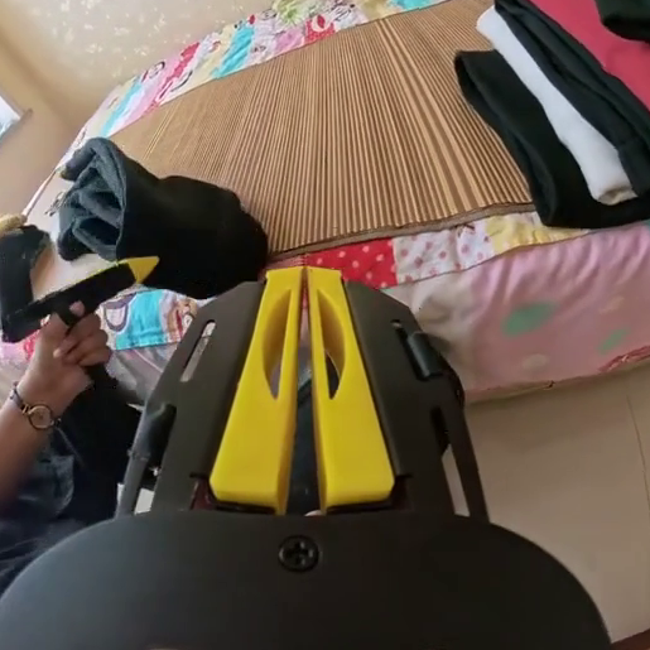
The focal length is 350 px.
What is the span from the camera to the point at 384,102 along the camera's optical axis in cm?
54.6

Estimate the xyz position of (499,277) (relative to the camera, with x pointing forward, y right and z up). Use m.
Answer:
(0.360, 0.191, 0.048)

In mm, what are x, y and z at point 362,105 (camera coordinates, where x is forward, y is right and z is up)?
(565, 75, 396)

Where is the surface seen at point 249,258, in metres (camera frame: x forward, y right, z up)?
(0.423, -0.093, 0.082)

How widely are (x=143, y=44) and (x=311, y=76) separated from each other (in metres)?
1.450

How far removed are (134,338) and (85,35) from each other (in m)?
2.024

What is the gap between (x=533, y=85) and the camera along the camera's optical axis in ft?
1.130

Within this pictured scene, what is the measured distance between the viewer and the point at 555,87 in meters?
0.306

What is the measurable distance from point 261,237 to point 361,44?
0.663 metres

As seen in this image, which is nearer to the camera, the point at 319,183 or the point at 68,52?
the point at 319,183

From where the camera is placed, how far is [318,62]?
28.86 inches

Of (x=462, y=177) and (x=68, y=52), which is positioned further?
(x=68, y=52)

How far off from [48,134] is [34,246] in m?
1.477

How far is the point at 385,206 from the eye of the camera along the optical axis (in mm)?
427

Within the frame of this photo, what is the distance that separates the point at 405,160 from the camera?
18.09 inches

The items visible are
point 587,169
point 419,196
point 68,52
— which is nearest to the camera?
point 587,169

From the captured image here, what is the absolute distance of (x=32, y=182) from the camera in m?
1.474

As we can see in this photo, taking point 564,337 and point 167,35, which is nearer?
point 564,337

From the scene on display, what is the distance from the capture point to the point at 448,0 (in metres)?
0.708

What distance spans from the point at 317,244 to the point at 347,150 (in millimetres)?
191

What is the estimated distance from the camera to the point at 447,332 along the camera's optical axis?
1.349 feet

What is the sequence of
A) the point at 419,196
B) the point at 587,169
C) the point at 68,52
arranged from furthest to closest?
the point at 68,52, the point at 419,196, the point at 587,169

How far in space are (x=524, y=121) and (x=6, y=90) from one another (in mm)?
2515
